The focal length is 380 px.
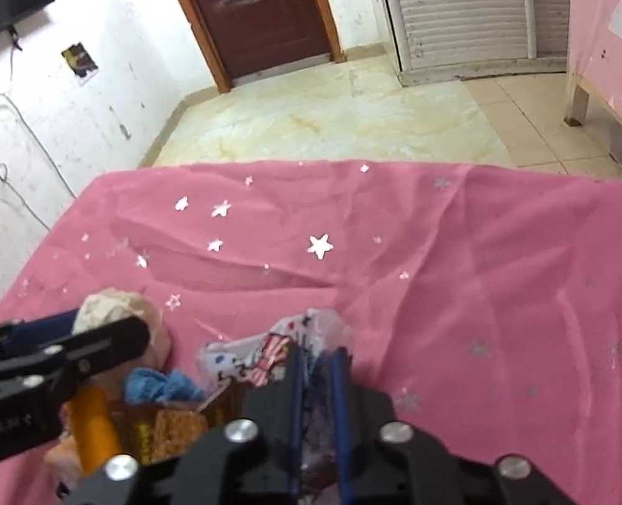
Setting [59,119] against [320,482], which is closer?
[320,482]

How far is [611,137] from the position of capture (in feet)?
3.792

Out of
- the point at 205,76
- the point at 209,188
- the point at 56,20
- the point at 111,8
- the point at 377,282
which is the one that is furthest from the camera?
the point at 205,76

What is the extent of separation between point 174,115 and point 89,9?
1020 millimetres

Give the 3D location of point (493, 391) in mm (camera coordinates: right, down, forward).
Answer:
(66, 50, 121)

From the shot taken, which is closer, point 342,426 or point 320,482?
point 342,426

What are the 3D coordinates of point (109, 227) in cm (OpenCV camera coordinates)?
(-15.8, -2.1, 27.3)

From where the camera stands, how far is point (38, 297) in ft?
0.804

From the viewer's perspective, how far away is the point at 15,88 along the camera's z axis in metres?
1.112

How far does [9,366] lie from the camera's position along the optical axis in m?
0.096

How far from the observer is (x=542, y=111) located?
144.4 centimetres

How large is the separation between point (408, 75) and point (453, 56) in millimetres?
273

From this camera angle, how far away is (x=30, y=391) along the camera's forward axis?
0.277 ft

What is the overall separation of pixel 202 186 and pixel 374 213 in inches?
5.20

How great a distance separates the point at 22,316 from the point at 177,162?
1.925 m

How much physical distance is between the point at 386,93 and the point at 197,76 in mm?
1423

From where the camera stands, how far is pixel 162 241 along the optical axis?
23.6 centimetres

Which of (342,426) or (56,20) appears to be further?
(56,20)

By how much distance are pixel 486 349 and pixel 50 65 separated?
1.947 meters

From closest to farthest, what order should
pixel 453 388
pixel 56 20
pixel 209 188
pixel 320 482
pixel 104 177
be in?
pixel 320 482
pixel 453 388
pixel 209 188
pixel 104 177
pixel 56 20

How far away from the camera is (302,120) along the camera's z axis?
189.5 centimetres

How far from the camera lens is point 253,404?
0.093 metres

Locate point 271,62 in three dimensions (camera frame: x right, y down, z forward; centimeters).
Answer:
(-27.6, -131.3, 241.4)
